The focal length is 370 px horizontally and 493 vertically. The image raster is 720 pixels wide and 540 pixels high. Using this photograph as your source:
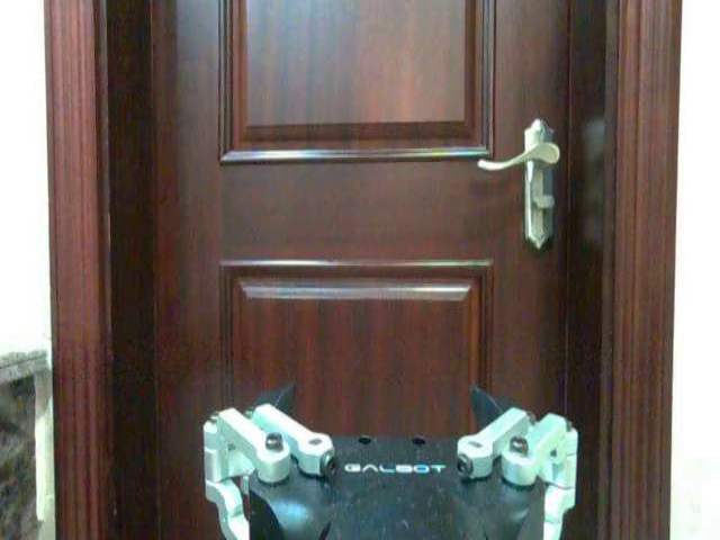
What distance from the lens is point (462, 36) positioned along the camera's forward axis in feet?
1.840

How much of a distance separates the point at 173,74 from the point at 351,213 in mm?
339

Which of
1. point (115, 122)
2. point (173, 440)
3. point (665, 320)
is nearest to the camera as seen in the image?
point (665, 320)

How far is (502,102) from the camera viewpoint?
0.560 meters

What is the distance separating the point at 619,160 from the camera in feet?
1.500

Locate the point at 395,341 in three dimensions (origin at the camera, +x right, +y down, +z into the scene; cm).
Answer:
(4.7, 7.9, 58.1)

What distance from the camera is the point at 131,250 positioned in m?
0.539

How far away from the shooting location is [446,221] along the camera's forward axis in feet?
1.861

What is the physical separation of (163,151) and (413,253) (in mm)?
423

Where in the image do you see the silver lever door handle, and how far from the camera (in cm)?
(528, 168), 55.2 cm

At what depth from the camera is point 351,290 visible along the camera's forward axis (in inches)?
22.89

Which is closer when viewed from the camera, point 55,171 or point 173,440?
point 55,171

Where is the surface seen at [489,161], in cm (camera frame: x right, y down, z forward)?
(19.2, -13.2, 56.3)

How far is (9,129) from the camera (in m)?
0.537

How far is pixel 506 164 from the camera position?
0.509m

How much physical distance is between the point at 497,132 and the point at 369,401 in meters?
0.376

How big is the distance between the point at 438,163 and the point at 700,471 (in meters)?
0.461

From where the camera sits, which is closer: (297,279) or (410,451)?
(410,451)
